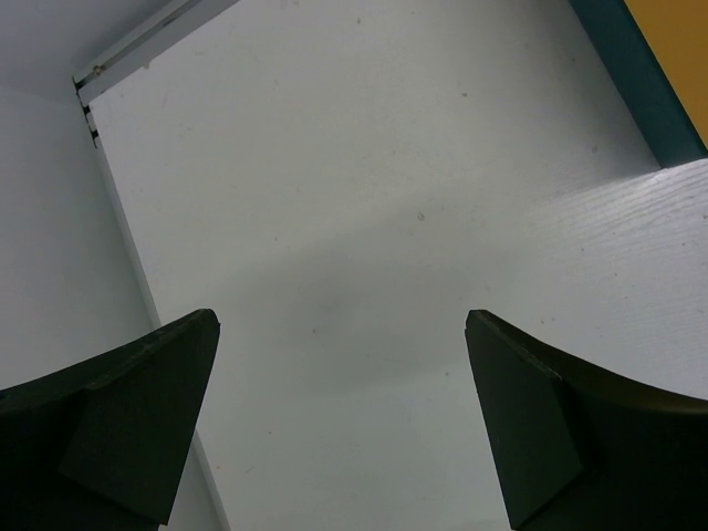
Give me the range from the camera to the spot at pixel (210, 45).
~16 in

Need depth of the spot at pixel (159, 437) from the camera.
~4 in

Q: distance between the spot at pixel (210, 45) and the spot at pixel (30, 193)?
~11 in

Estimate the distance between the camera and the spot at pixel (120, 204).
~19 in

